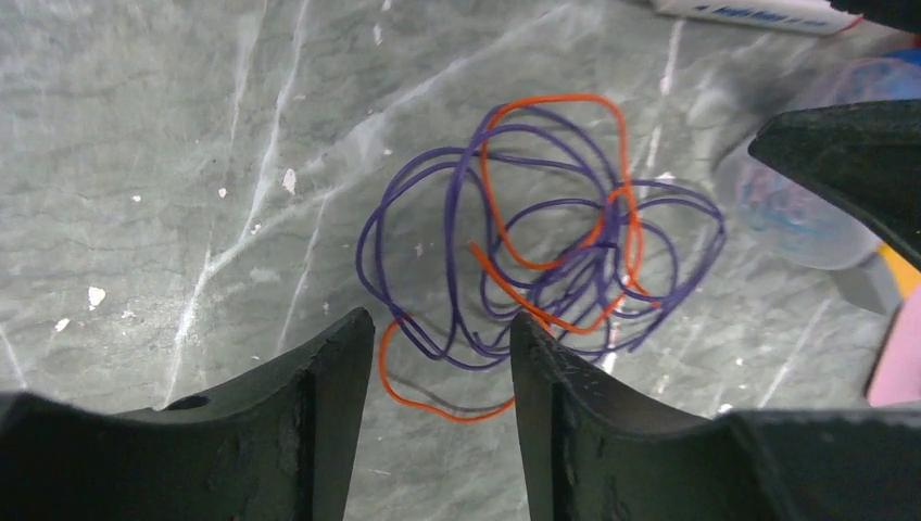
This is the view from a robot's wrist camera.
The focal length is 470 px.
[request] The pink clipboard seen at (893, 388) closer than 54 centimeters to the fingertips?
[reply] yep
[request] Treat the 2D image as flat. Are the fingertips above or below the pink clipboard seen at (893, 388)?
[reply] above
